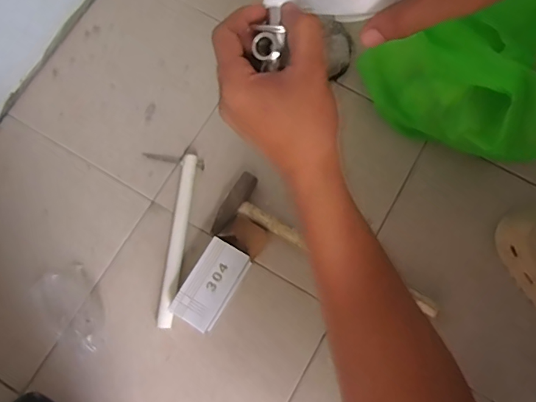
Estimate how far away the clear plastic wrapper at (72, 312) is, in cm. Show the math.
Edges: (47, 271), (95, 351)
True span ~ 12.0 cm
Span in pixels = sqrt((95 - 47)**2 + (351 - 271)**2) = 93 px
Focal length ~ 450 px
Distance from the camera = focal length * true span / span in pixels = 450 * 12.0 / 93 = 58.1 cm
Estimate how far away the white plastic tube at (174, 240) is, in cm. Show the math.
Edges: (190, 154), (162, 328)
True span ~ 24.3 cm
Span in pixels = sqrt((190 - 162)**2 + (328 - 154)**2) = 176 px
Distance from the camera = focal length * true span / span in pixels = 450 * 24.3 / 176 = 62.1 cm
